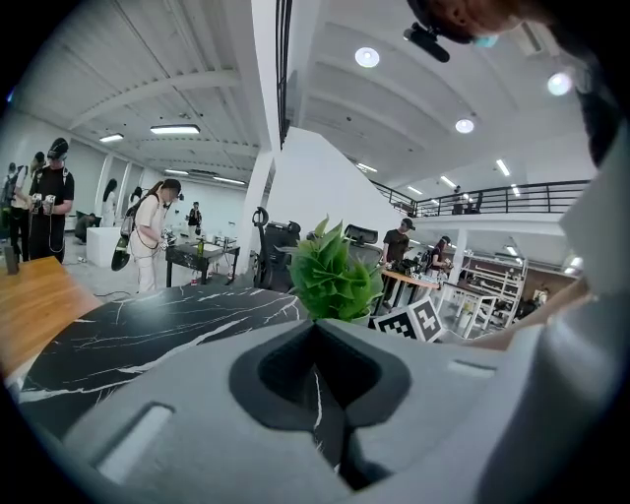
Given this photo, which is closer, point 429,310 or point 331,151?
point 429,310

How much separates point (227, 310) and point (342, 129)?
7250 millimetres

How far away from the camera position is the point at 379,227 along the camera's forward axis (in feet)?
12.76

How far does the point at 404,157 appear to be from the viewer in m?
5.67

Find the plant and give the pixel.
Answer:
(330, 281)

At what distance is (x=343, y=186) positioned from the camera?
141.68 inches

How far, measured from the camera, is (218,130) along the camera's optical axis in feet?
6.99

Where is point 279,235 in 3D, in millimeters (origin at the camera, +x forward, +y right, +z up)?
(2688, -658, 256)

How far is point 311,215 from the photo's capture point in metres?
3.48

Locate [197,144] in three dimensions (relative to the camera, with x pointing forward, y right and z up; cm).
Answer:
(254.3, -279.8, 251.8)

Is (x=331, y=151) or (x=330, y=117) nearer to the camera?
(x=331, y=151)

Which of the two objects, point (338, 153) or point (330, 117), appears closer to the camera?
point (338, 153)

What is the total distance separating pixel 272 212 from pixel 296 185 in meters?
0.87

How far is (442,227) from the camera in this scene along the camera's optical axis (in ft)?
14.51

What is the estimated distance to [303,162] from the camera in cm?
337.4

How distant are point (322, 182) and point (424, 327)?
376.6 centimetres

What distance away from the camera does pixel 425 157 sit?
4985 millimetres

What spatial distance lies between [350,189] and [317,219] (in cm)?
121.0
